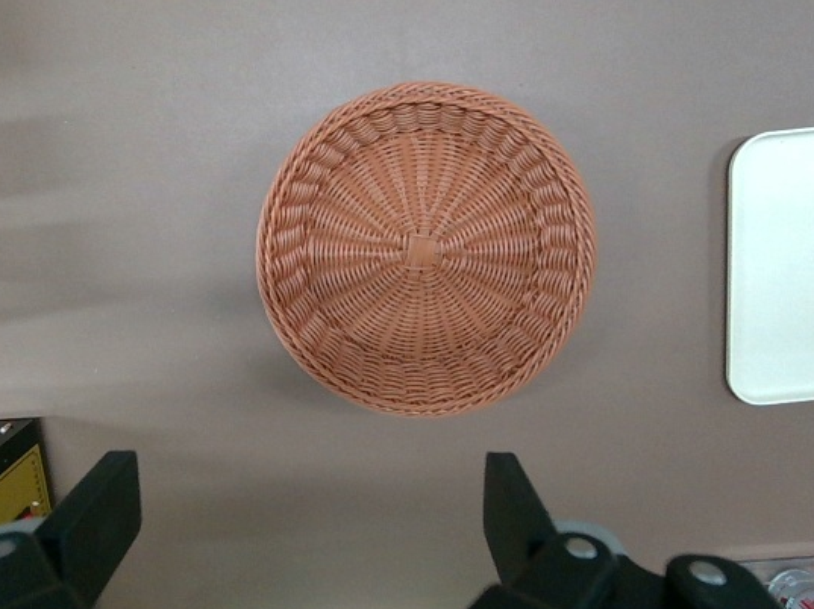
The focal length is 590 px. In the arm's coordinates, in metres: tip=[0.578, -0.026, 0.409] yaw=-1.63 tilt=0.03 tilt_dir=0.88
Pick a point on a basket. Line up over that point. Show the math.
Basket: pixel (425, 256)
Going straight down, the gripper lands at: (354, 265)
Error right in the picture ≈ 0.066 m
Error up in the picture ≈ 0.008 m
Picture right, in the arm's axes = (cos(yaw), sin(yaw)) = (cos(-1.63), sin(-1.63)) = (-0.059, -0.998)
Picture up, in the arm's axes = (-sin(yaw), cos(yaw)) = (0.998, -0.059)
Move = error right × picture right + error up × picture up = 0.066 × (-0.059, -0.998) + 0.008 × (0.998, -0.059) = (0.004, -0.066) m
Target = tip + move = (0.578, -0.026) + (0.004, -0.066) = (0.582, -0.092) m
Length of the move = √(0.004² + (-0.066)²) = 0.066 m
Lined up before the move (within 0.02 m)? 0.066 ≥ 0.02, so no
